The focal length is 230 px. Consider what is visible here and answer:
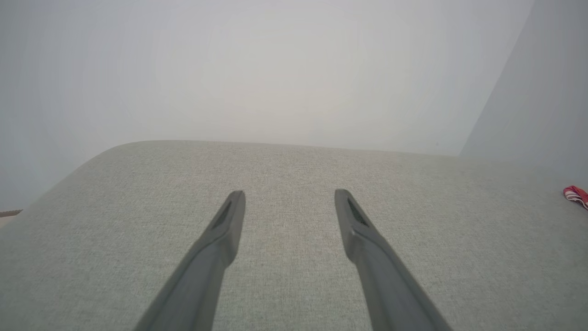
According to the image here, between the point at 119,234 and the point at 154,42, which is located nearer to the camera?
the point at 119,234

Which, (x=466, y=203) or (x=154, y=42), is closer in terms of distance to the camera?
(x=466, y=203)

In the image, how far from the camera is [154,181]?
1.111 ft

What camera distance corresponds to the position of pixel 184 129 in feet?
2.117

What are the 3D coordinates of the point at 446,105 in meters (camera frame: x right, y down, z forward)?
(0.478, -0.158, 0.675)

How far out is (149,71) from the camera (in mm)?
569

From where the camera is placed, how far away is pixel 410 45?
1.926 ft

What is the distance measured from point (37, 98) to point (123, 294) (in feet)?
2.304

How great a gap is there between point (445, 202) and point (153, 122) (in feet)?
2.309

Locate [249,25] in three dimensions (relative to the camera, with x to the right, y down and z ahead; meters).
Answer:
(-0.098, -0.320, 0.540)

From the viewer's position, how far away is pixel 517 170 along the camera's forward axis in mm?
450

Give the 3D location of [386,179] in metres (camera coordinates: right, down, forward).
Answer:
(0.158, 0.036, 0.369)

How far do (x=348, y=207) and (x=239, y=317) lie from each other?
6.46 inches

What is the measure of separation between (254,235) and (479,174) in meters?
0.430

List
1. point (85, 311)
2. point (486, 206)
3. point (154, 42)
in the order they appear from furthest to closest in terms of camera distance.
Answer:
point (154, 42), point (486, 206), point (85, 311)

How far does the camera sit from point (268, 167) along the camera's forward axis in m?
0.386

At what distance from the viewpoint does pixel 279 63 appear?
0.585 meters

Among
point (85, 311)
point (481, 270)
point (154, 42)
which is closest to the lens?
point (85, 311)

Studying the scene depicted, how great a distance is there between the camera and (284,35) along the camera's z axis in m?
0.557

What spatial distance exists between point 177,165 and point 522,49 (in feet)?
3.092

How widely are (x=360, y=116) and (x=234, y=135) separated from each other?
0.377 metres

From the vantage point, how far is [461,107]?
67.9 centimetres

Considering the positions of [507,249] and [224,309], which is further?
[507,249]
